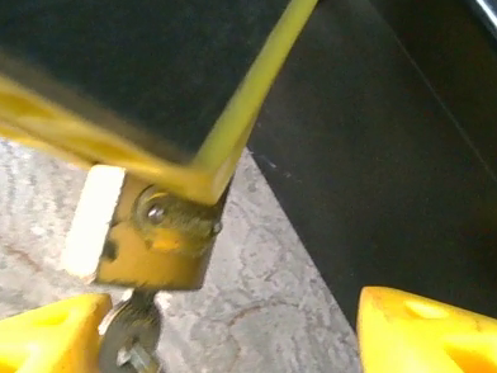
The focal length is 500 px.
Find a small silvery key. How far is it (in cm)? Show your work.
Location: (128, 336)
Edges: (100, 338), (159, 338)
Span in the image = 159 − 100 = 59 px
Physical span ≈ 1.0 cm
Distance from the camera = focal length × physical span / span in the image = 500 × 1.0 / 59 = 8.5 cm
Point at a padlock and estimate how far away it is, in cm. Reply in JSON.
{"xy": [157, 248], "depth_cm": 7.6}
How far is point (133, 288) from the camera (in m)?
0.075
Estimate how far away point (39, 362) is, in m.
0.066
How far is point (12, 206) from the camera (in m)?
0.122
